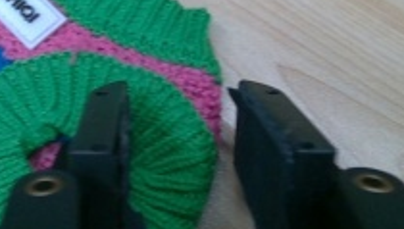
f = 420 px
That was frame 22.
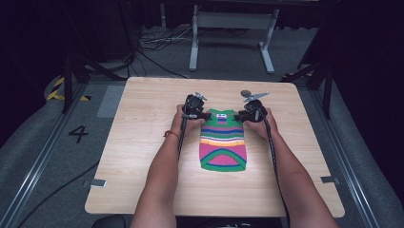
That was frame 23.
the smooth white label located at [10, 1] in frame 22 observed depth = 0.118 m
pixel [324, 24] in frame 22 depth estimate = 0.134 m
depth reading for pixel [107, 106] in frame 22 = 0.079 m
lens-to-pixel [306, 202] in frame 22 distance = 0.072 m
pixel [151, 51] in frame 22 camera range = 0.113 m
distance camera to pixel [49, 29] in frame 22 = 0.116 m
